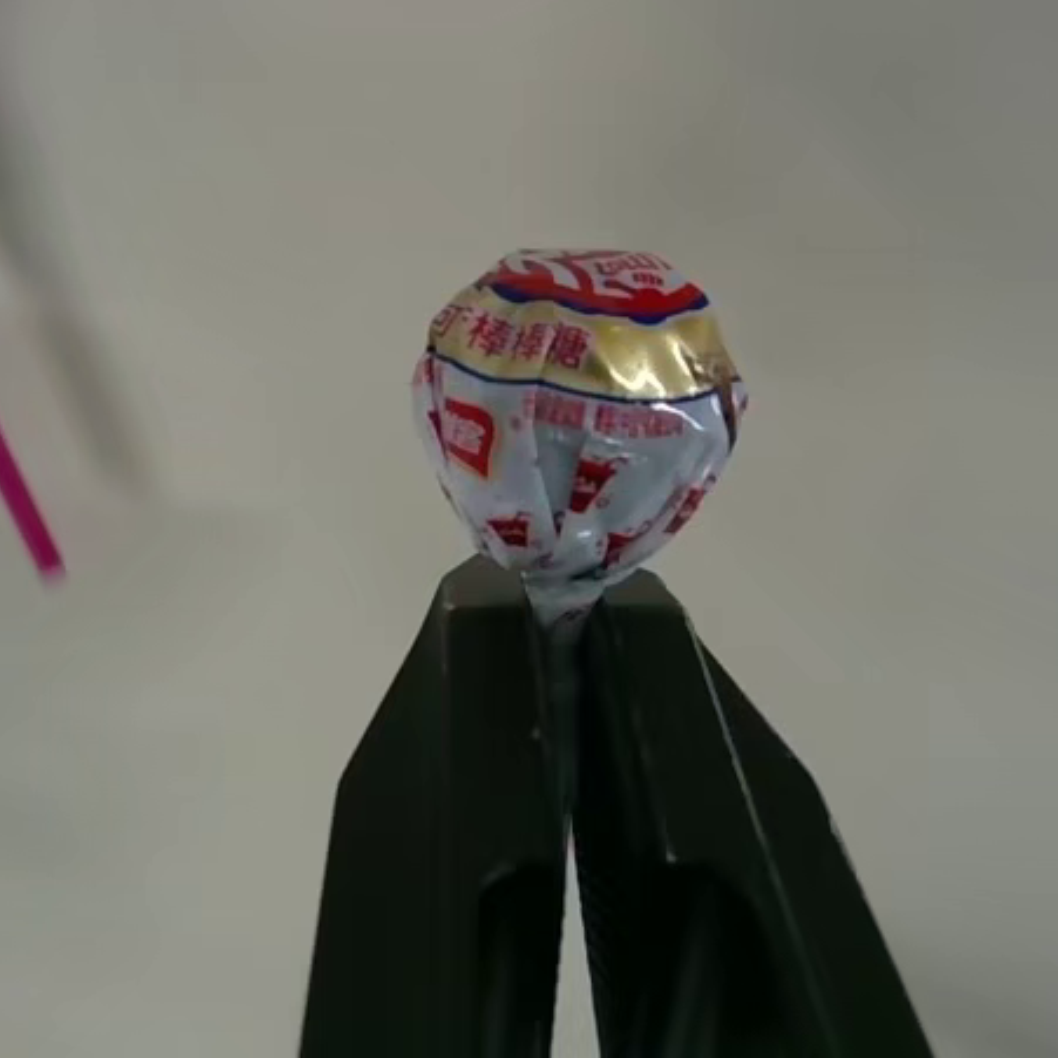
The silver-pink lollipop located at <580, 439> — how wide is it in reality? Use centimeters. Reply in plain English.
The span of the silver-pink lollipop located at <580, 439> from edge to edge is 2.8 centimeters.

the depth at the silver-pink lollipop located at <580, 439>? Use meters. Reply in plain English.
The silver-pink lollipop located at <580, 439> sits 0.074 meters from the camera.

